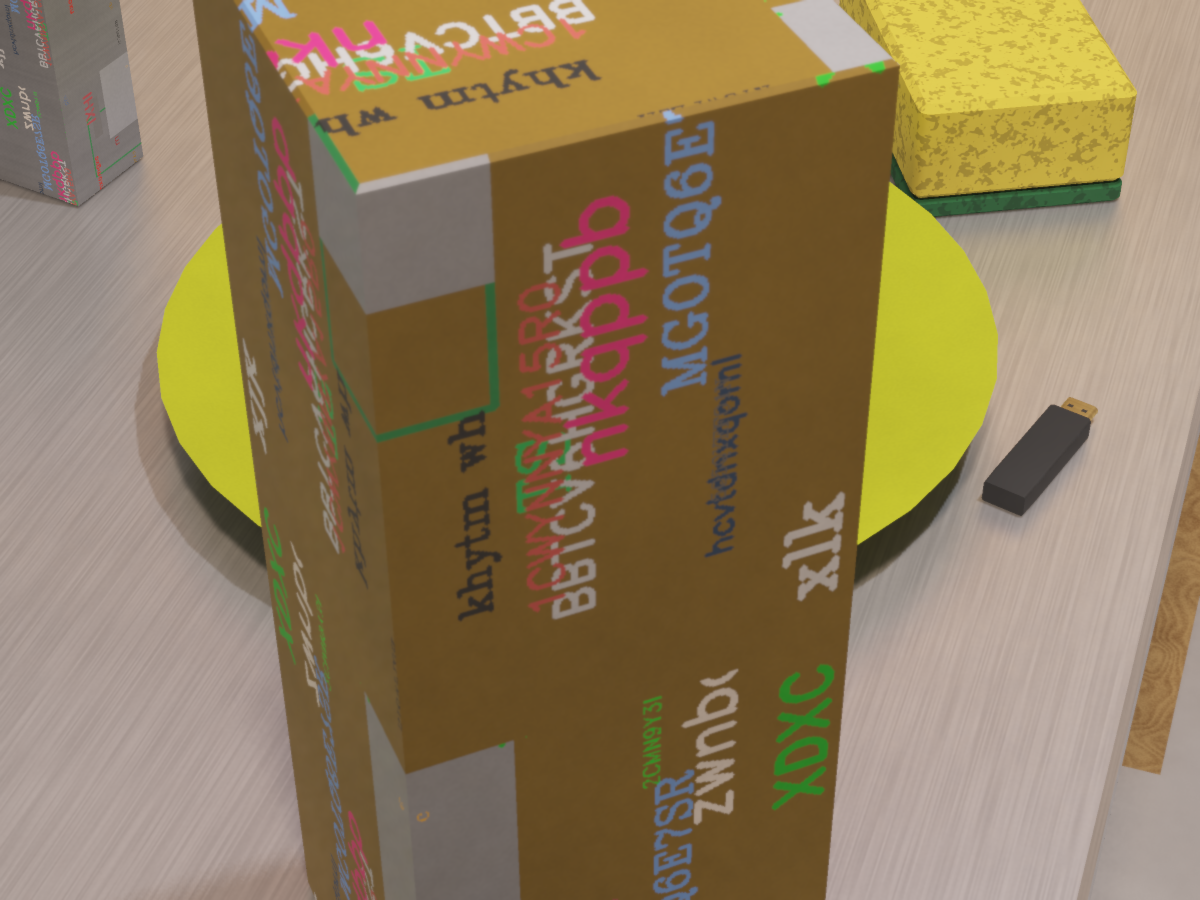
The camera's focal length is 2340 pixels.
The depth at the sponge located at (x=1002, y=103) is 619 millimeters.
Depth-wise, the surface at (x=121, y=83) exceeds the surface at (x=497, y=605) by 317 millimeters.
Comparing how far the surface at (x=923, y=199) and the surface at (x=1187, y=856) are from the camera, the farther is the surface at (x=1187, y=856).
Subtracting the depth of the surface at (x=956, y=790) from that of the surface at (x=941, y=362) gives 85 millimeters.
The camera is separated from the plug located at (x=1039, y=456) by 552 millimeters.
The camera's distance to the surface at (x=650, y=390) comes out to 313 millimeters.
